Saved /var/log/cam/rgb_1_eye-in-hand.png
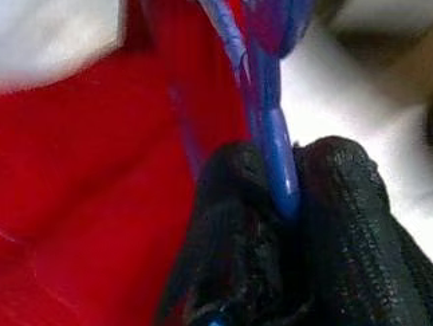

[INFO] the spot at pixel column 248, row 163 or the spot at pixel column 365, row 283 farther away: The spot at pixel column 248, row 163.
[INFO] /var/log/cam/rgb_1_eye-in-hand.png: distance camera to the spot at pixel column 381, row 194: 7.8cm.
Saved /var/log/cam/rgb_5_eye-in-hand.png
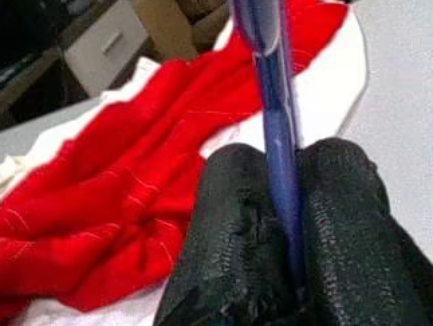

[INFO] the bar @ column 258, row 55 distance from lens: 6.7cm.
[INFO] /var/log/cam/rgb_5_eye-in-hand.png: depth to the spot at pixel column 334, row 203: 7.1cm.
